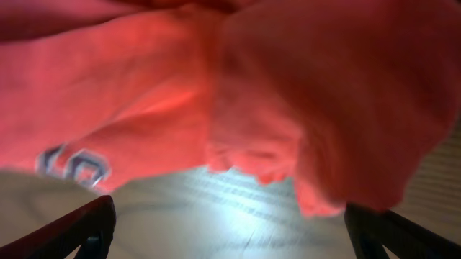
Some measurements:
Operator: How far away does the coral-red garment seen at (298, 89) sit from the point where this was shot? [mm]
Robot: 119 mm
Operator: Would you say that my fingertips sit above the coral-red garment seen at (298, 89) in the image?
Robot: no
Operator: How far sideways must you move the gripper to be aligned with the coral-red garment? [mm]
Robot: right 36 mm
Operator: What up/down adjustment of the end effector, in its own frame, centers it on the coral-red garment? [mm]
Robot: up 40 mm
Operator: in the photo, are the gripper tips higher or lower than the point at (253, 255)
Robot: higher
